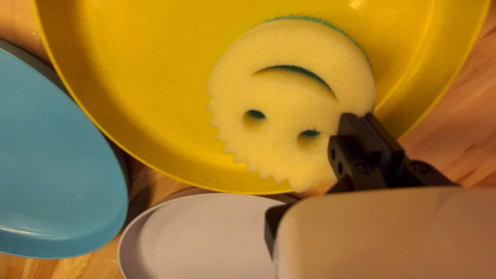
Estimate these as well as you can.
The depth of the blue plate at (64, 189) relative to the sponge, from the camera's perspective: farther.
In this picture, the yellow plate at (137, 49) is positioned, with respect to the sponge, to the left.
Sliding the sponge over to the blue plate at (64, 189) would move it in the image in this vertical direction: down.
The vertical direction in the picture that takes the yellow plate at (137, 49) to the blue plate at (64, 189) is down.
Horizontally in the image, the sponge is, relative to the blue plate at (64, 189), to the right.
